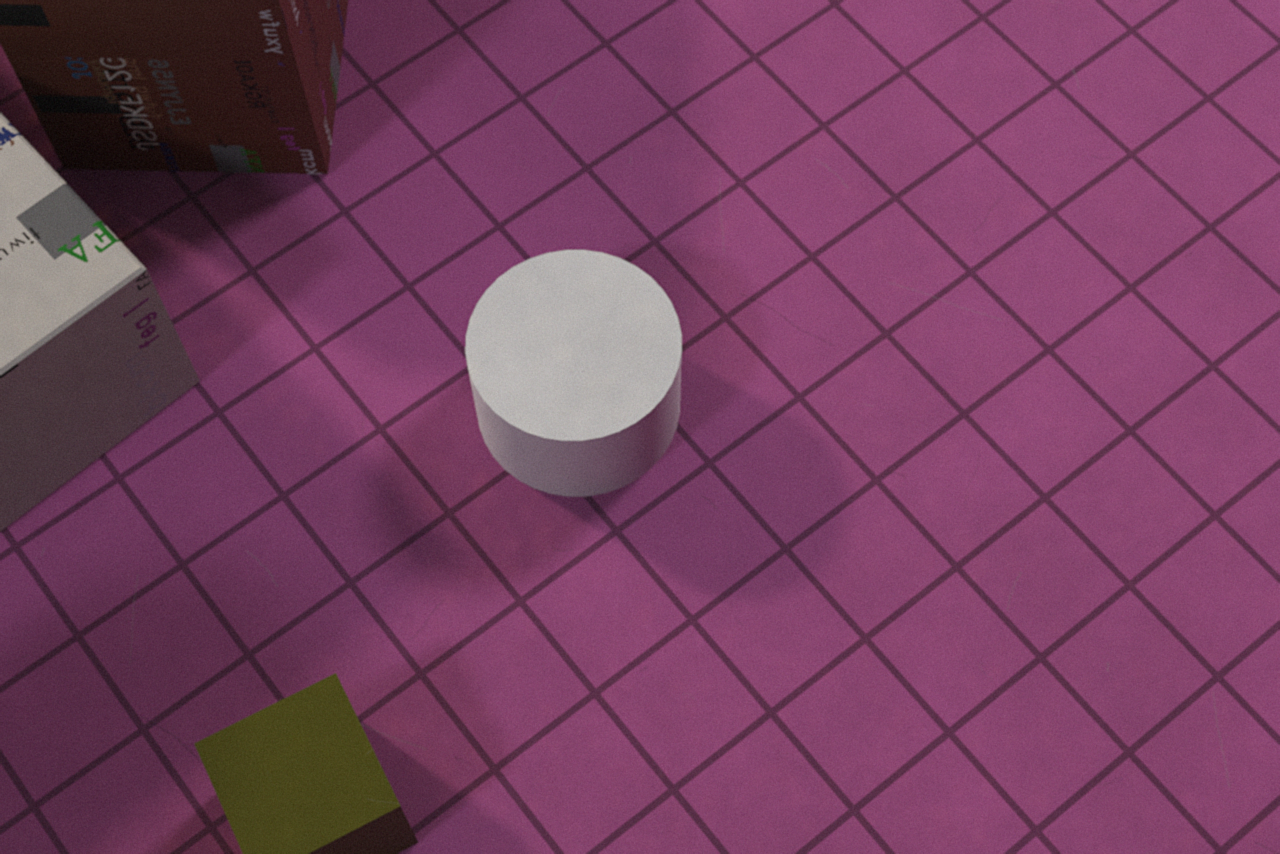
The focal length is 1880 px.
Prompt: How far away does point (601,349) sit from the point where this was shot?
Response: around 40.2 cm

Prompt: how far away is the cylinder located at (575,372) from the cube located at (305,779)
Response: around 10.2 cm

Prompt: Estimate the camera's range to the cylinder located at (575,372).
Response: around 39.9 cm

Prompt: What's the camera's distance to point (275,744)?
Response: around 36.4 cm

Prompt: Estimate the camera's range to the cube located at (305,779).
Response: around 36.1 cm

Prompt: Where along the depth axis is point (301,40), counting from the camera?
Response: around 42.0 cm

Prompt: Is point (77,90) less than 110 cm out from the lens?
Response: yes

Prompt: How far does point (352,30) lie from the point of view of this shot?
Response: around 47.5 cm

